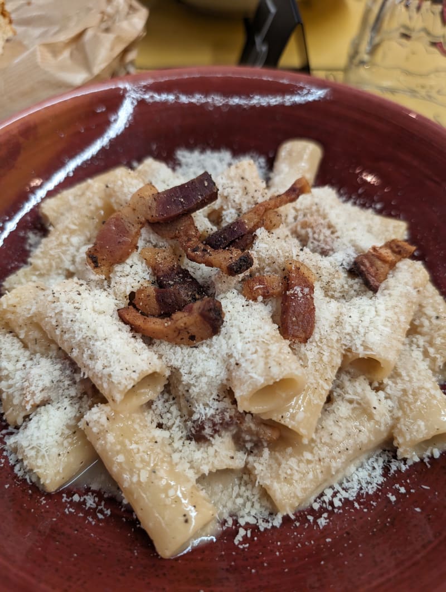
true width of the crispy guanciale strip at (178,322) (cm): 1.0
the fried pork fat piece at (144,213) width (cm): 1.1
required jaw opening for the pasta tube at (315,368) (cm): 1.4
the fried pork fat piece at (144,213) tip-to-tip length (cm): 4.9
true distance the fried pork fat piece at (144,213) to the crispy guanciale strip at (178,322) (cm): 4.4
